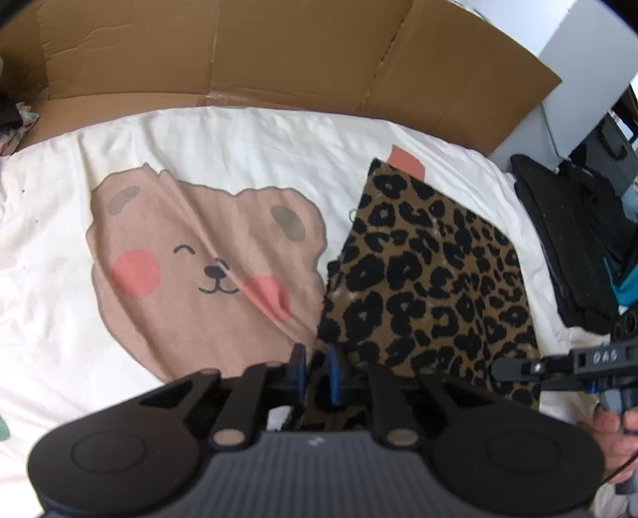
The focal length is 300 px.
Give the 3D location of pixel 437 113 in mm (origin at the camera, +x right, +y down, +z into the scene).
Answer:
(154, -207, 314)

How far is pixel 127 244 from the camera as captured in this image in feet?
0.547

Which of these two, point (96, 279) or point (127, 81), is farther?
point (127, 81)

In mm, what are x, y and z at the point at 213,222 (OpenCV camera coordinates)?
(-75, -38, 201)

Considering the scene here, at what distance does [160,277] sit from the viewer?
169mm

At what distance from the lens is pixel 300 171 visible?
9.75 inches

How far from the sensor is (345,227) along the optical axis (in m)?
0.234

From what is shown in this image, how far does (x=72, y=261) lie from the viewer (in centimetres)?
14.6

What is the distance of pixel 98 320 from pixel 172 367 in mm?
57

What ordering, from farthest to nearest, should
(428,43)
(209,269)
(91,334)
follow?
1. (428,43)
2. (209,269)
3. (91,334)

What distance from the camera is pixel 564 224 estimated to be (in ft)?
1.051

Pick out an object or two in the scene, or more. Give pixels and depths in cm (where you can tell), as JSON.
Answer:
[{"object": "leopard-print garment", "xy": [431, 279]}, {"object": "cream bear-print cover", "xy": [167, 247], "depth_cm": 17.8}]

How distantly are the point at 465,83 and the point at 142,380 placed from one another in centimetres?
42.0

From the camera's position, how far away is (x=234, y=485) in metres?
0.043

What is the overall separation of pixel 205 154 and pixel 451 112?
0.300 m

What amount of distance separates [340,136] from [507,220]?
216 mm

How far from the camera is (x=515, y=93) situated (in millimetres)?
256

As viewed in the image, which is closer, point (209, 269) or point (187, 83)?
point (209, 269)
